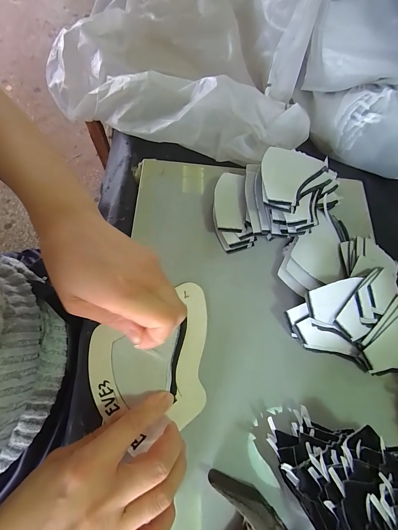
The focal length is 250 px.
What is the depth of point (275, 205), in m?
0.250
